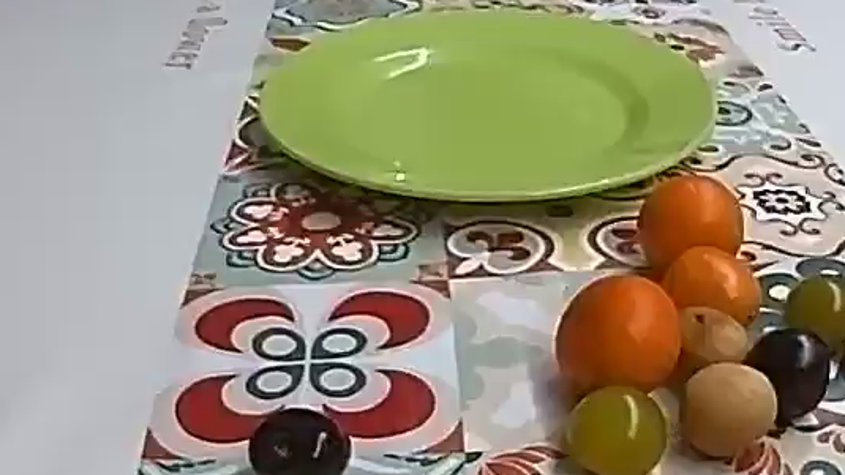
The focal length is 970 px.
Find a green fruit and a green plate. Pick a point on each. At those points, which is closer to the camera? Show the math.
Green fruit: at (615, 431), depth ~ 26.6 cm
Green plate: at (439, 104), depth ~ 48.6 cm
Compare the depths: 26.6 < 48.6
Closer: green fruit
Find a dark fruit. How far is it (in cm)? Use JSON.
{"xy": [299, 453], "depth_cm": 26.5}
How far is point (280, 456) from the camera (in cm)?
26.7
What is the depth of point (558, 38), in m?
0.530
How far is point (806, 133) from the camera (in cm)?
46.0
